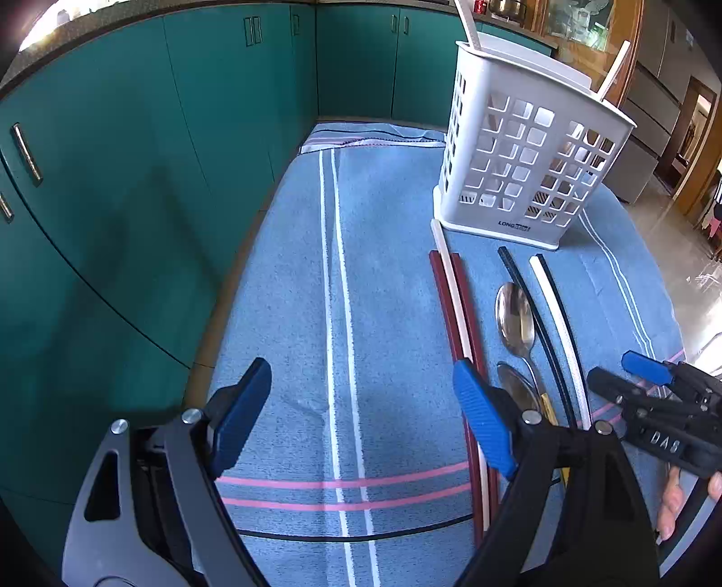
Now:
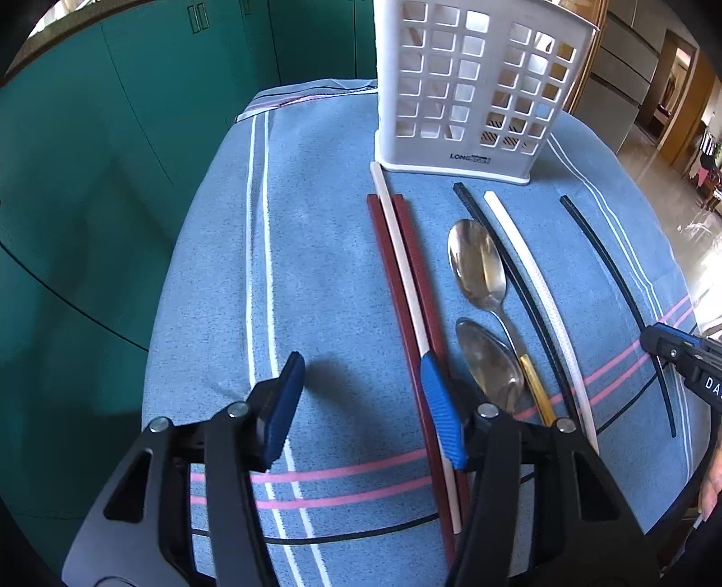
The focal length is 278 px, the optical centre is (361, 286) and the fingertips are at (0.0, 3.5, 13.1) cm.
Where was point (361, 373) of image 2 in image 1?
[424, 400]
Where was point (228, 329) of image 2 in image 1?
[309, 355]
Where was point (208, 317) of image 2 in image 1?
[288, 342]
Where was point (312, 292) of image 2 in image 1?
[386, 331]
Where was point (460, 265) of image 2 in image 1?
[503, 320]
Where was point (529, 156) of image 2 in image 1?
[561, 228]
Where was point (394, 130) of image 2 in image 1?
[458, 196]
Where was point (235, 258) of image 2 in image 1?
[314, 291]
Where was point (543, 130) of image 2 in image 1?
[577, 208]
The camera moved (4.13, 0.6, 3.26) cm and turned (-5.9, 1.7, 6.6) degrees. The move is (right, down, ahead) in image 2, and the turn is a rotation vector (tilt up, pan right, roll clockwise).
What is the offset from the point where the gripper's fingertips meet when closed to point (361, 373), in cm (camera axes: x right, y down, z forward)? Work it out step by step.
Same point in image 1: (424, 400)
Lens distortion: too large to triangulate
Depth ~ 13.3 cm
Right of the camera = (x - centre x) * depth / focal length = (361 - 361) * 13.3 / 278 = 0.0 cm
Down from the camera = (y - centre y) * depth / focal length = (373 - 286) * 13.3 / 278 = 4.2 cm
Offset = (right, down, depth) - fingertips = (0.0, 4.2, 13.3) - (0.0, 3.5, 13.1) = (0.0, 0.7, 0.2) cm
Is that point where the fingertips would close? yes
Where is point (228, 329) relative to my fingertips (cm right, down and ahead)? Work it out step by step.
Same point in image 1: (309, 355)
Lens distortion: too large to triangulate
Depth ~ 14.4 cm
Right of the camera ~ -7.6 cm
Down from the camera ~ 2.5 cm
Offset = (right, down, depth) - fingertips = (-7.6, 2.5, 14.4) - (0.0, 3.5, 13.1) = (-7.6, -1.0, 1.3) cm
Is that point where the fingertips would close? no
